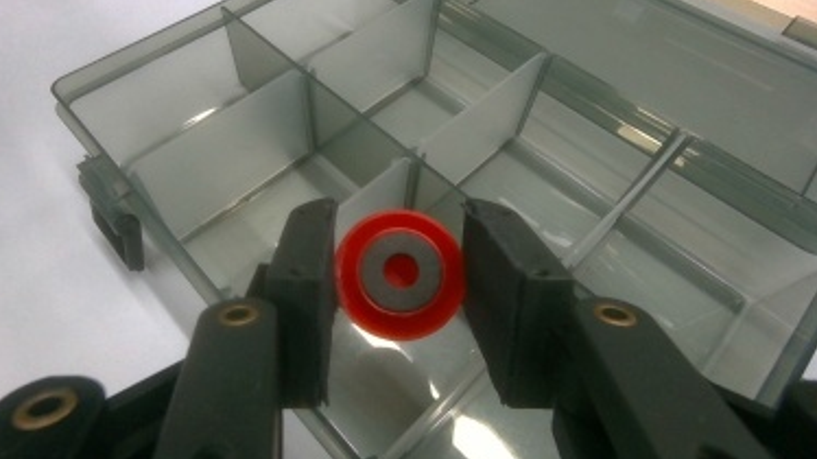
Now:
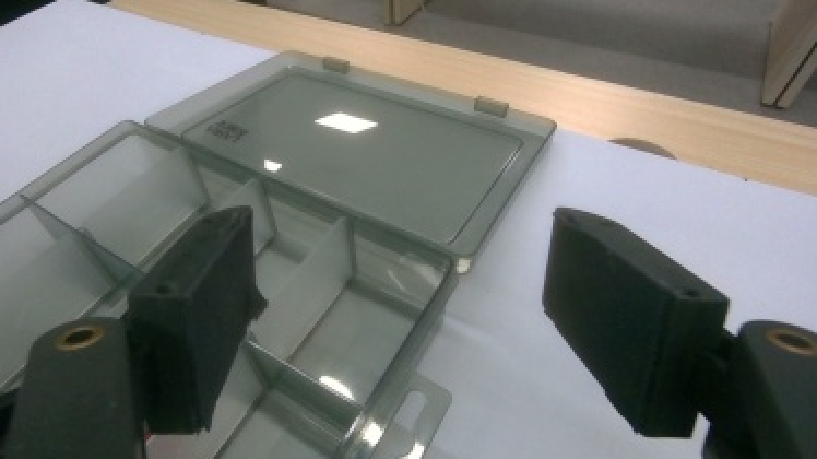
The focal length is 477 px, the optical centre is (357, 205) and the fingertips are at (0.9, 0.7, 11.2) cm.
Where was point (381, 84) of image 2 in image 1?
out of view
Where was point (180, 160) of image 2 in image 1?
[424, 8]
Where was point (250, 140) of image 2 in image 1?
[493, 7]
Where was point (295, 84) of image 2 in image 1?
out of view
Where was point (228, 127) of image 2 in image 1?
out of view
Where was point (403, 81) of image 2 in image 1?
out of view
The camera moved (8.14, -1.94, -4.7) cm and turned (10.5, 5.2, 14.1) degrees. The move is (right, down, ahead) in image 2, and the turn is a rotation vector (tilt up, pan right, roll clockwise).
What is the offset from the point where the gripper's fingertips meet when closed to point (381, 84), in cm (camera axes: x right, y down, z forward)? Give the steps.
Same point in image 1: out of view, so can't triangulate
Depth by eye ~ 31.9 cm
Right of the camera = (x - centre x) * depth / focal length = (381 - 357) * 31.9 / 477 = 1.6 cm
Down from the camera = (y - centre y) * depth / focal length = (84 - 205) * 31.9 / 477 = -8.1 cm
Offset = (right, down, depth) - fingertips = (1.6, -8.1, 31.9) - (0.9, 0.7, 11.2) = (0.7, -8.8, 20.7) cm
Is that point where the fingertips would close? no
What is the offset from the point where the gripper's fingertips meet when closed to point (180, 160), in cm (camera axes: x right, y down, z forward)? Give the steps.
Same point in image 1: (424, 8)
Lens distortion: small
Corrected for the turn = (424, 8) rotated by (-10.5, -5.2, -14.1) degrees = (342, 100)
Disparity in x = 342 - 180 = 162 px
Pixels from centre = 342 - 357 = -15 px
Depth = (focal length * move right - pixels from centre * move ahead) / disparity = (477 * 8.14 - (-15) * (-4.7)) / 162 = (3882.78 - 70.5) / 162 = 3812.28 / 162 = 23.5 cm
Right of the camera = (x - centre x) * depth / focal length = (180 - 357) * 23.5 / 477 = -8.7 cm
Down from the camera = (y - centre y) * depth / focal length = (160 - 205) * 23.5 / 477 = -2.2 cm
Offset = (right, down, depth) - fingertips = (-8.7, -2.2, 23.5) - (0.9, 0.7, 11.2) = (-9.6, -2.9, 12.3) cm
Is that point where the fingertips would close? no
